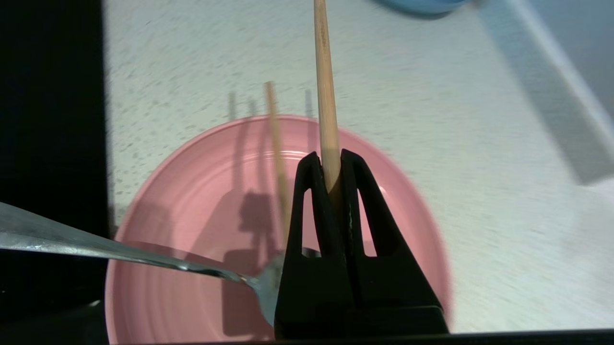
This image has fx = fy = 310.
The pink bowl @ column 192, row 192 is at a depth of 19.9 cm.
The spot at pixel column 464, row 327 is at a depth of 22.3 cm.
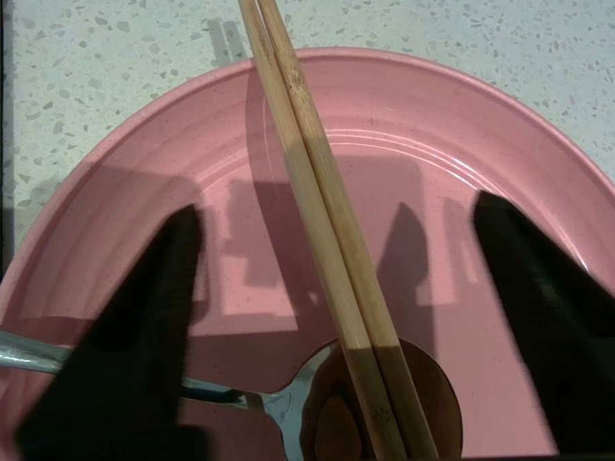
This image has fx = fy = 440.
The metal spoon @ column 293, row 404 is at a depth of 12.8 cm.
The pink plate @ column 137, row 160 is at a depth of 12.4 cm.
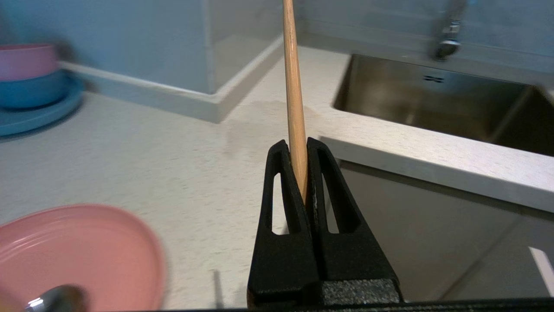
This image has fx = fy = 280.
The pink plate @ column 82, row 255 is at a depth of 28.2 cm.
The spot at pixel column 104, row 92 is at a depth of 53.9 cm.
